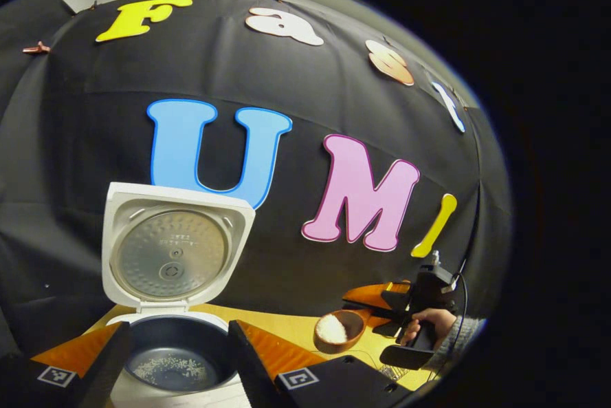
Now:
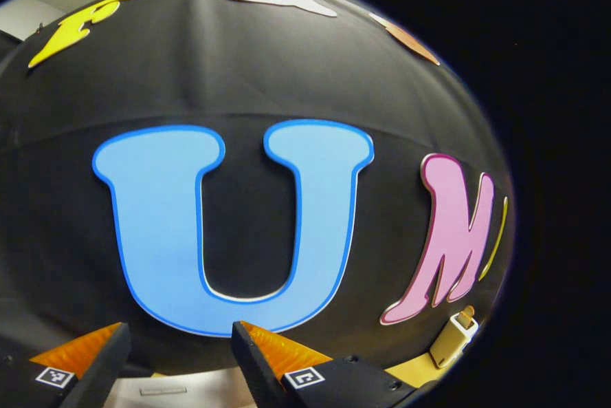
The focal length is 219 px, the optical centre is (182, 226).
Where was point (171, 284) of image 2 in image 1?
[176, 179]
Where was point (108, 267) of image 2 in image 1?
[139, 169]
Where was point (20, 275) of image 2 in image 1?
[56, 182]
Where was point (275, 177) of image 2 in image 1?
[238, 130]
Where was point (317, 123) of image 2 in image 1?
[265, 110]
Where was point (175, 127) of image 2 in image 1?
[195, 101]
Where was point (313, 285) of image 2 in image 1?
[252, 187]
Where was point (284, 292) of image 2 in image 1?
[236, 189]
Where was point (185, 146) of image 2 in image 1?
[198, 111]
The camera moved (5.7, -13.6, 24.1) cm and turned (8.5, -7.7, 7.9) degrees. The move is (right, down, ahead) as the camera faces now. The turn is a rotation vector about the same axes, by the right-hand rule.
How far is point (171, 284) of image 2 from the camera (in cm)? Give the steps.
Match in image 1: (176, 179)
Lens distortion: too large to triangulate
Estimated depth ≈ 27.3 cm
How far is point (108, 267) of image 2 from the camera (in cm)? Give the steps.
Match in image 1: (139, 169)
Lens distortion: too large to triangulate
Estimated depth ≈ 30.2 cm
